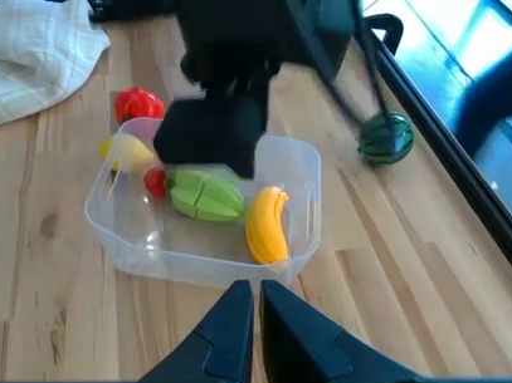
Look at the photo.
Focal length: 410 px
**If x increases rightward in the image, is the image x of the small red strawberry at (x=156, y=176) minus the image x of the banana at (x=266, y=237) positive or negative?**
negative

**Is it true or false that the banana lies on the side of the small red strawberry at (x=156, y=176) opposite the left?**
true

**Cropping away the upper part of the picture bit by bit, which of the small red strawberry at (x=156, y=176) or the banana is the last to remain?**
the banana

